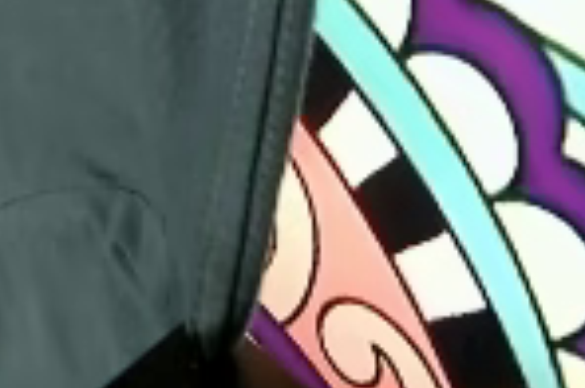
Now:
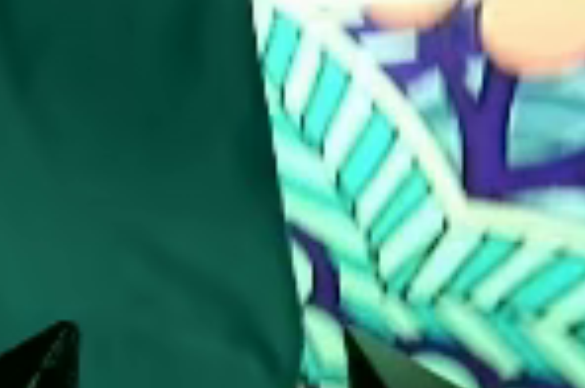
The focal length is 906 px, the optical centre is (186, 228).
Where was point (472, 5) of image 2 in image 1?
out of view
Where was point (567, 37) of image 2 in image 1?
out of view
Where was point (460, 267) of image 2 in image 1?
out of view
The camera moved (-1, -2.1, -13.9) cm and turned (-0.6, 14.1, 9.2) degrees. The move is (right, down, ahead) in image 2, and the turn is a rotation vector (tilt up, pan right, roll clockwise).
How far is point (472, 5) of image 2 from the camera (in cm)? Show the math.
Same point in image 1: out of view, so can't triangulate
Depth ~ 25.2 cm
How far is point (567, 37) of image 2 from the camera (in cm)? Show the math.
Same point in image 1: out of view, so can't triangulate
Depth ~ 24.4 cm
